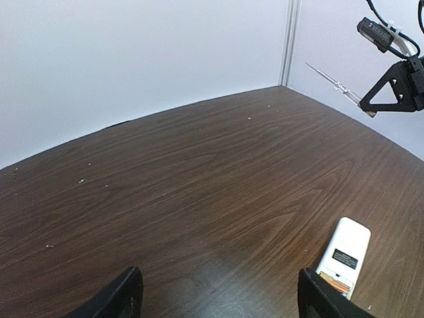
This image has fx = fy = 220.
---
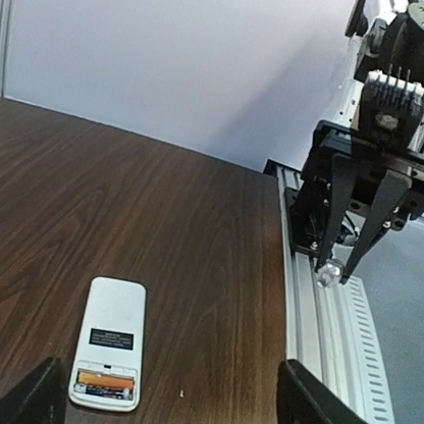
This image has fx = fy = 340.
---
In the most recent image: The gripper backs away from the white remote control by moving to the right.
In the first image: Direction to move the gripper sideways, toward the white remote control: right.
